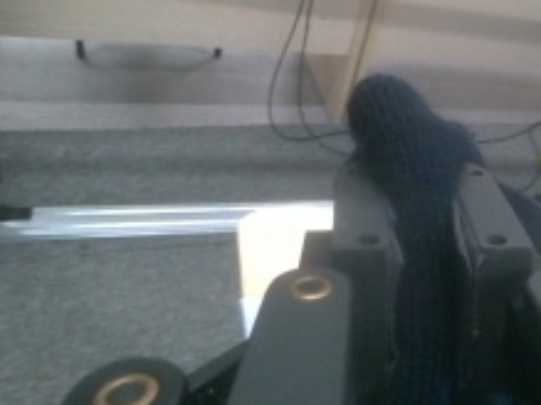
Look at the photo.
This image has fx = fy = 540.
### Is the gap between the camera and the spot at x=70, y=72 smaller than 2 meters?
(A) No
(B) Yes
B

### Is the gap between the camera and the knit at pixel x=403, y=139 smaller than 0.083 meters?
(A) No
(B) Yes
A

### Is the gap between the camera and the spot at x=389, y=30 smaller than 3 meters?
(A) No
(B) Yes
B

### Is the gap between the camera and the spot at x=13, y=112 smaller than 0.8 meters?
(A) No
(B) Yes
A

